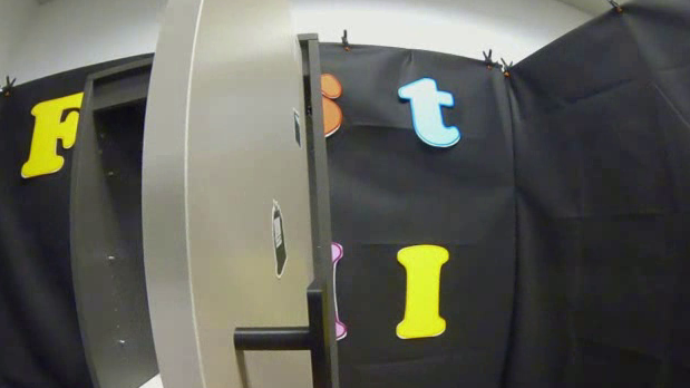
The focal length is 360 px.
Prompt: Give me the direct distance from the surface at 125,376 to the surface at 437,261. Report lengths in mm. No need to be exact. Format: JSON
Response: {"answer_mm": 869}

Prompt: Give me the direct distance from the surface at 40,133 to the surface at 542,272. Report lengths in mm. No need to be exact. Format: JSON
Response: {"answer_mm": 1593}

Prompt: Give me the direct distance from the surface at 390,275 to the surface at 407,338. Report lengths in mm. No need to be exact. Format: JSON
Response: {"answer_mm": 226}

